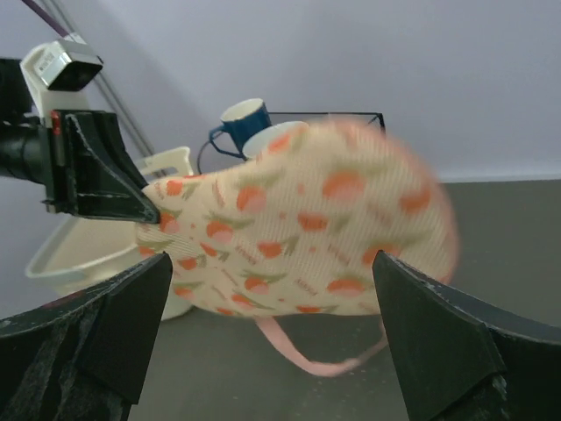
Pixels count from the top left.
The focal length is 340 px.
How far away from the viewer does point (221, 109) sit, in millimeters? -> 864 mm
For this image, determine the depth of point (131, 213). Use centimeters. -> 33.3 cm
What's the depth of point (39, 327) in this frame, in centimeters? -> 7.2 cm
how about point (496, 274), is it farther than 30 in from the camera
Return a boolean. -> False
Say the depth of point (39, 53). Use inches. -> 11.8 in
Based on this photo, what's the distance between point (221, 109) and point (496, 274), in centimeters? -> 68.8 cm
